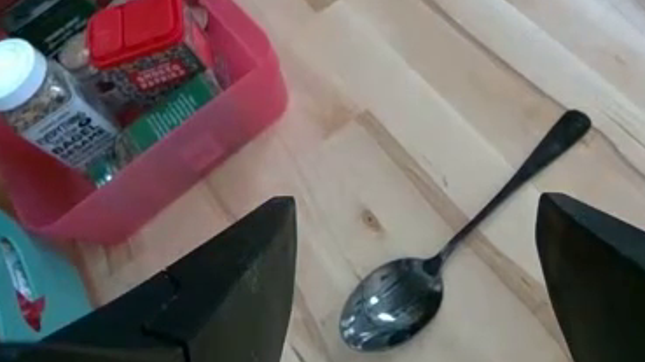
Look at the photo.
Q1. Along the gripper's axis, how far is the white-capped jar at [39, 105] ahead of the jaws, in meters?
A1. Around 0.239 meters forward.

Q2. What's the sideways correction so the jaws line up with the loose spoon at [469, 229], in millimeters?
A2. I'd say 48 millimeters right.

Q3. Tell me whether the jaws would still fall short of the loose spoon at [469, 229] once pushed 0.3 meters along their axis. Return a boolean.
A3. False

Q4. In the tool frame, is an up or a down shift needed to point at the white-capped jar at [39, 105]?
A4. The gripper should go down.

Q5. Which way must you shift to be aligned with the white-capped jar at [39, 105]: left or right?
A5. It's left for the white-capped jar at [39, 105].

